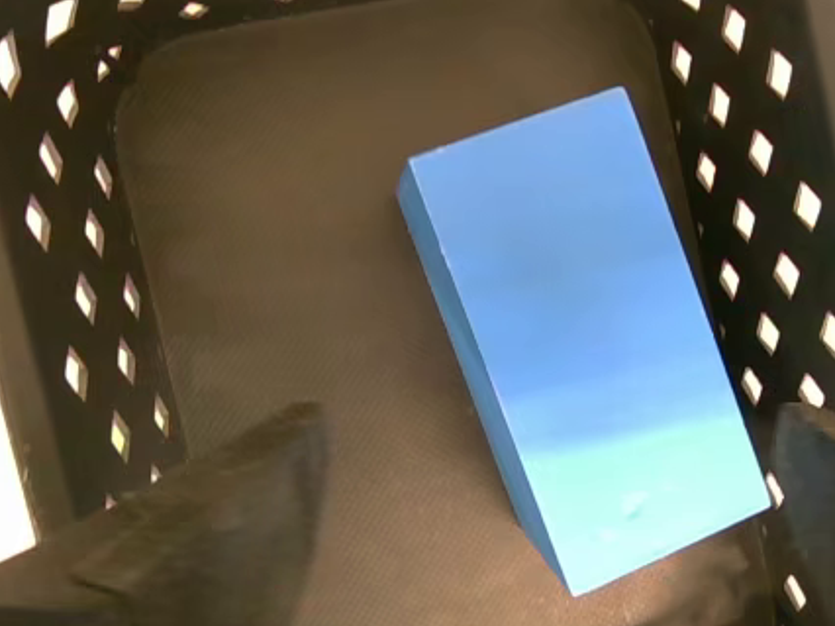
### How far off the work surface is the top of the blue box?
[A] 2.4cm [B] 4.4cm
B

